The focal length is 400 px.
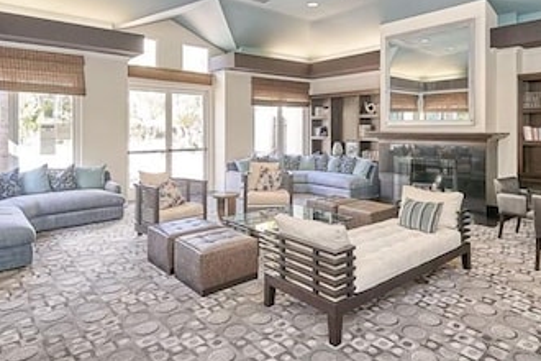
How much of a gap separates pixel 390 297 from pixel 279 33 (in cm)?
644

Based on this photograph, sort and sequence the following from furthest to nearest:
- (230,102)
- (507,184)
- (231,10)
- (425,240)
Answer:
(230,102), (231,10), (507,184), (425,240)

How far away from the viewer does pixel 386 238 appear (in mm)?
3586

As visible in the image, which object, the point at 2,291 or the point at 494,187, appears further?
the point at 494,187

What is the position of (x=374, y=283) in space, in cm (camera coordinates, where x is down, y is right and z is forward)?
(73, 78, 300)

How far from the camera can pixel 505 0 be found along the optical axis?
17.6 feet

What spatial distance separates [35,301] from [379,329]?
2.72 meters

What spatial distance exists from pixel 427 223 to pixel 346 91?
5603 mm

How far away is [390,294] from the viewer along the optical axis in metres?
3.43

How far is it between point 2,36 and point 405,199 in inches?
234

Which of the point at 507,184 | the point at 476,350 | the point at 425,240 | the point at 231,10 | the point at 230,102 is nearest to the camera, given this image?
the point at 476,350

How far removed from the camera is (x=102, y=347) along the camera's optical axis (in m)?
2.87

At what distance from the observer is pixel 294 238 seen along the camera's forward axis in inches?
120

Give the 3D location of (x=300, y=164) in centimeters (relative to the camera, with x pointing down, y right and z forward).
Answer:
(-39, 73, 881)

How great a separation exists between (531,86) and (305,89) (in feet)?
16.7

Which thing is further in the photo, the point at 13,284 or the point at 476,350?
the point at 13,284

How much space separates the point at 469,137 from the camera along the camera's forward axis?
573 centimetres

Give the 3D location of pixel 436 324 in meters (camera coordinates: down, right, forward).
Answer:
(1.00, 1.20, 2.90)

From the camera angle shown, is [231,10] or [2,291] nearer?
[2,291]

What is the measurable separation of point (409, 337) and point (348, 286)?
0.52m

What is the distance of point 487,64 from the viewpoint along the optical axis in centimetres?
552

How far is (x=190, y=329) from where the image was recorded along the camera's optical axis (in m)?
3.03

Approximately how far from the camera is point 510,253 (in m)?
4.33
